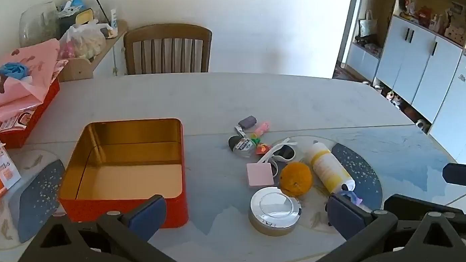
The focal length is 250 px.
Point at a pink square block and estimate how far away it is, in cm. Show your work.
Location: (260, 173)
Edges: (247, 175), (272, 173)
Size in pixels = sqrt((272 - 247)^2 + (175 - 173)^2) = 25 px
Actual size ≈ 4.1 cm
Distance = focal length * actual size / size in pixels = 250 * 4.1 / 25 = 41.0 cm
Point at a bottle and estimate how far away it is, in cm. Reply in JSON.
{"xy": [323, 162], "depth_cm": 41.7}
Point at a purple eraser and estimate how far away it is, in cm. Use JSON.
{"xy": [250, 121], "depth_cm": 53.8}
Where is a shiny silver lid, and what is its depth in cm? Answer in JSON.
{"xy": [275, 213], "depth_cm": 34.0}
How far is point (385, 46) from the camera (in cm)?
239.4
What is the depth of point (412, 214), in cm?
11.4
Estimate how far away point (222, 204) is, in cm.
37.2
